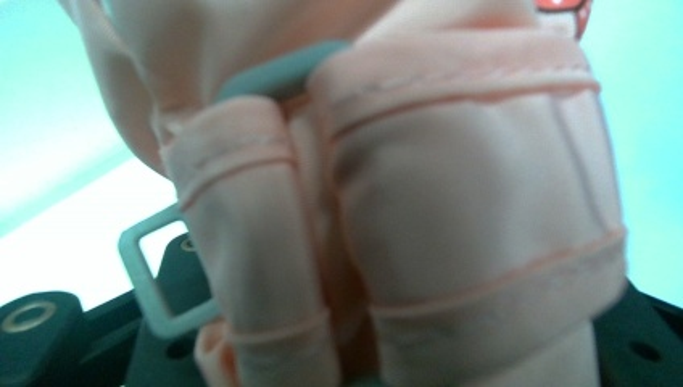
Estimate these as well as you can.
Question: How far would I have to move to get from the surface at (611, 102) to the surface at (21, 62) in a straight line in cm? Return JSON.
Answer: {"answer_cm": 56.7}

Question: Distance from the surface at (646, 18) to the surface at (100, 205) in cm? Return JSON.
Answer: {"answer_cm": 56.8}

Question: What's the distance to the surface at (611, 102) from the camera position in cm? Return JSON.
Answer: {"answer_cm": 33.4}

